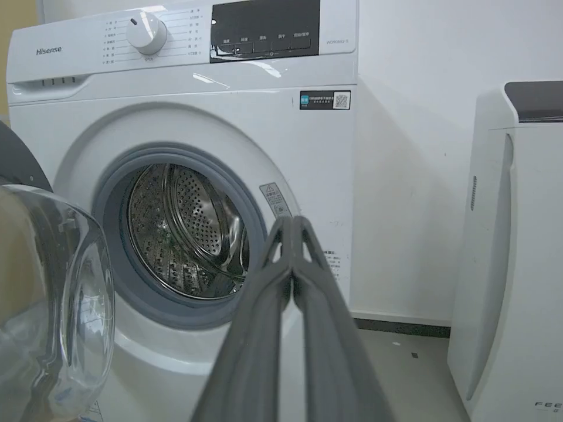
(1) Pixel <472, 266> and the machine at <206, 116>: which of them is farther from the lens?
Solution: pixel <472, 266>
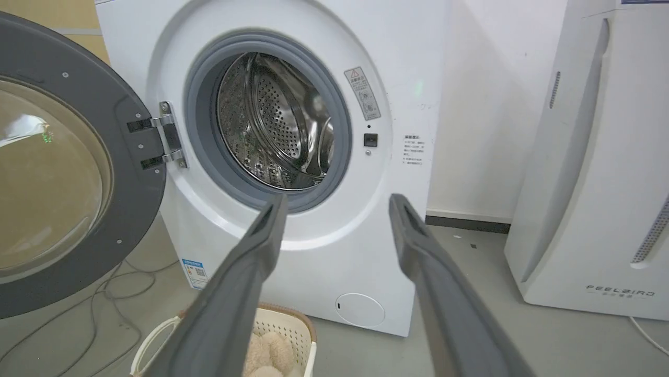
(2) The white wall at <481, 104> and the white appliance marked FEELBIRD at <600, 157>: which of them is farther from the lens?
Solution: the white wall
